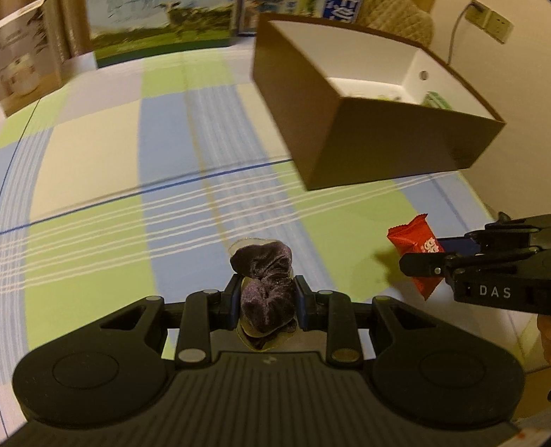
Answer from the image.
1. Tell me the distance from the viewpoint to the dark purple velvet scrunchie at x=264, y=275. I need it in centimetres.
Around 14.3 centimetres.
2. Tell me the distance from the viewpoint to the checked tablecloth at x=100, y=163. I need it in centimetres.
Around 25.0 centimetres.
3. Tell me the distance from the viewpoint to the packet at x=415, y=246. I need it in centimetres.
Around 18.9 centimetres.
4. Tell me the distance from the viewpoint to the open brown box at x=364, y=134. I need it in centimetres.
Around 22.0 centimetres.
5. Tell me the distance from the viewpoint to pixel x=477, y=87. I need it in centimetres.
Around 58.0 centimetres.
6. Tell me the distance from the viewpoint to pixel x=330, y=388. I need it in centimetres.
Around 5.0 centimetres.
